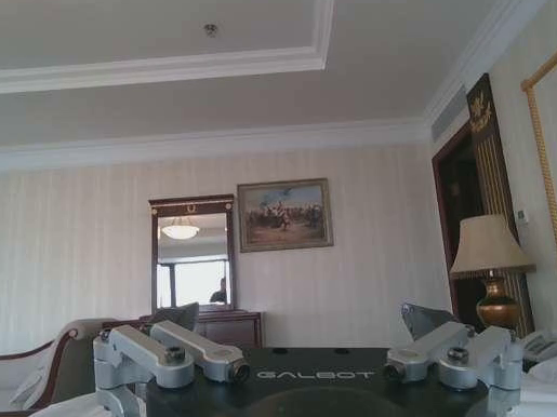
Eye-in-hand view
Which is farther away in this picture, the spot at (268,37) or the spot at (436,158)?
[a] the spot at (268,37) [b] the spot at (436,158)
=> b
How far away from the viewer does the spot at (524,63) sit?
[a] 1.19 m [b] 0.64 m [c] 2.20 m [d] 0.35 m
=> c
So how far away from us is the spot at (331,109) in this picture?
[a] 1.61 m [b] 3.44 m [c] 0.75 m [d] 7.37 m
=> b
